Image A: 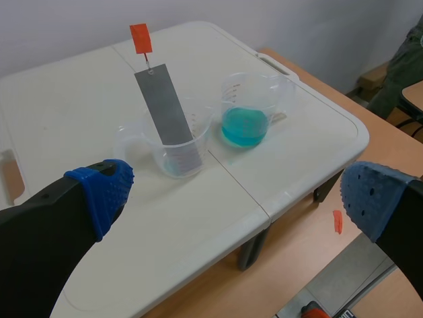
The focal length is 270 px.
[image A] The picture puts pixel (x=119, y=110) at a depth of 0.492 meters.
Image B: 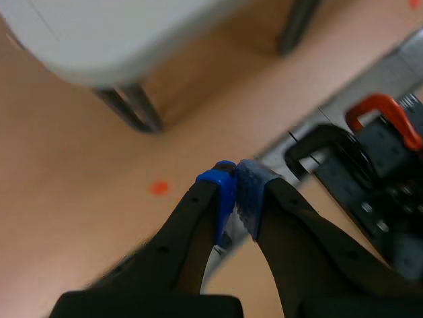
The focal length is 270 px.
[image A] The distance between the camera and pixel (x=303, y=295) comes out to 1.118 meters.
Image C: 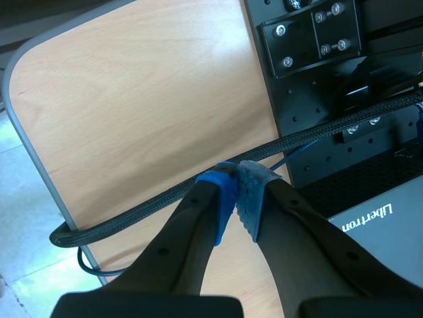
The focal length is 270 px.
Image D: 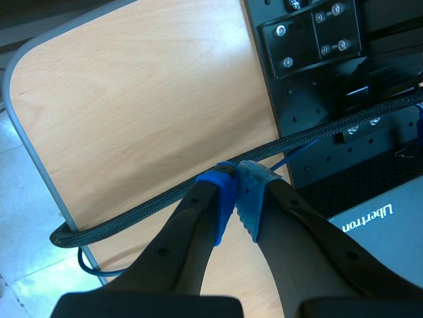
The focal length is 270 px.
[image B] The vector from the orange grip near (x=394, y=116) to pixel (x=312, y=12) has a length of 0.180 meters.
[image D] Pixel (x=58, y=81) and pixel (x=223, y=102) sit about 0.154 meters from each other.
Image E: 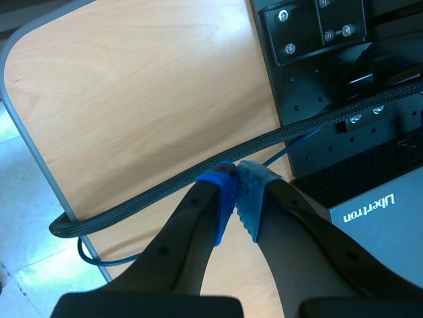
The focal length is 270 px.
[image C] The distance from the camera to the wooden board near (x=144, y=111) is 0.259 meters.
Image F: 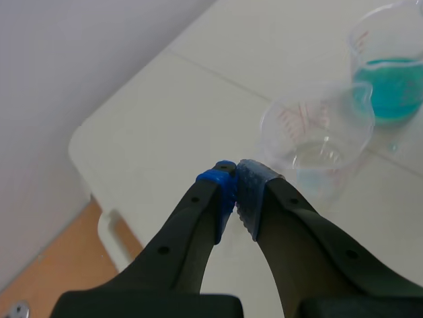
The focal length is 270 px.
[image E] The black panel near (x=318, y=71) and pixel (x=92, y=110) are 0.231 meters apart.
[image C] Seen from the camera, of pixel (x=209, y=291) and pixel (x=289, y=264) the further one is pixel (x=209, y=291).
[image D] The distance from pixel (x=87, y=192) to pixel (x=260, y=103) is 0.199 meters.
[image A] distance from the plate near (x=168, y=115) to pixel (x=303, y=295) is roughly 1.088 meters
